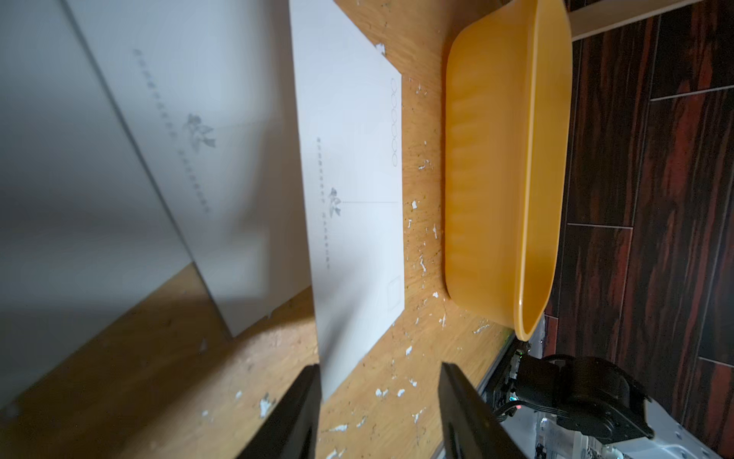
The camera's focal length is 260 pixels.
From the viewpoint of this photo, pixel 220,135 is 9 cm away.
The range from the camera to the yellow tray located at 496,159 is 17 cm.
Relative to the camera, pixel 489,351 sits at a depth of 35 cm.
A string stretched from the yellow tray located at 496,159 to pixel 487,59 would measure 6 cm.
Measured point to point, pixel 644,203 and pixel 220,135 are 70 cm apart.
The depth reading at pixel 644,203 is 50 cm.
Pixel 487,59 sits 17 cm from the camera.
